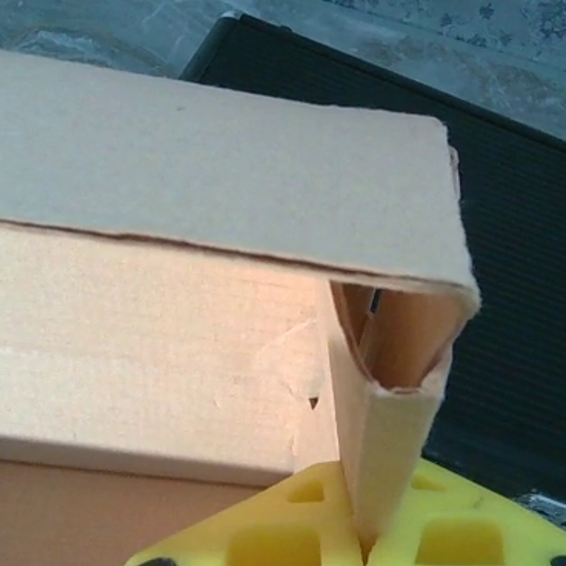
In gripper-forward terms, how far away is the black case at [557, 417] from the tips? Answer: 14.7 centimetres
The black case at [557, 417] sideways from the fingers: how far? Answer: 9.1 centimetres right
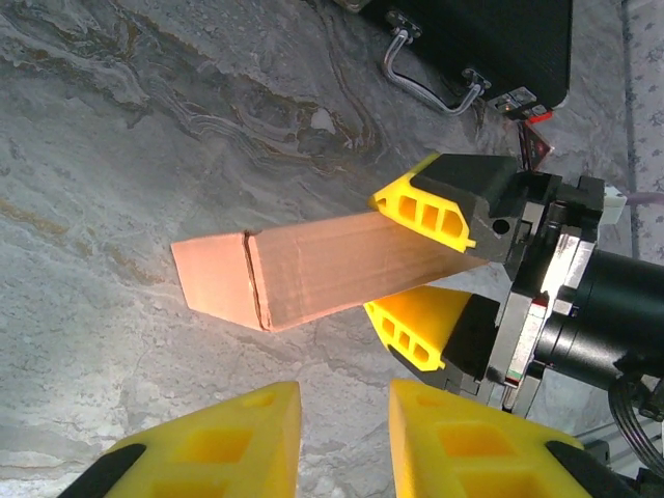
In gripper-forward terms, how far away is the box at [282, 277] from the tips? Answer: 7.0 centimetres
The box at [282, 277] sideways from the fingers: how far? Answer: 2.3 centimetres left
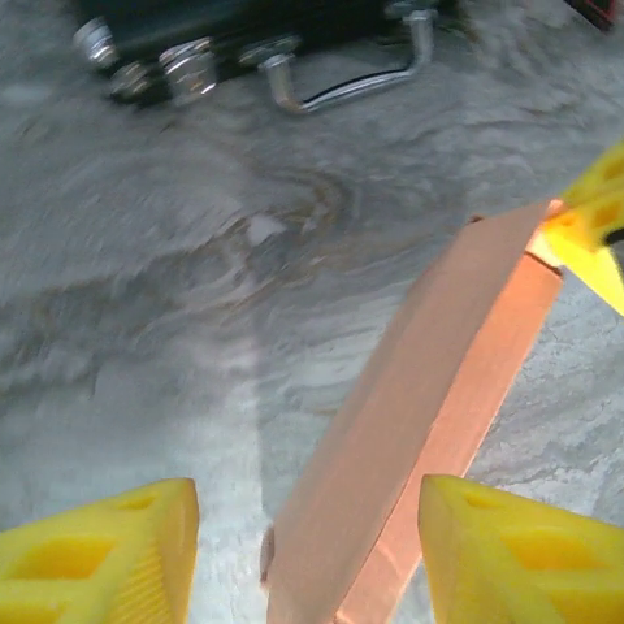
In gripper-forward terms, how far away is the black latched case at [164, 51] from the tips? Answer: 24.0 centimetres
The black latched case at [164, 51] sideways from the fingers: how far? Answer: 7.7 centimetres left
